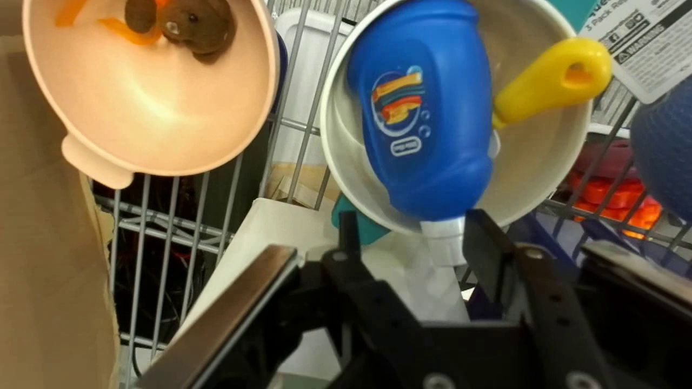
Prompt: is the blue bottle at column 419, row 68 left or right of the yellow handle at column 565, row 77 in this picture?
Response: Left.

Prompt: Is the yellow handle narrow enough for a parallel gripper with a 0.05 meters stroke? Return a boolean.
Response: True

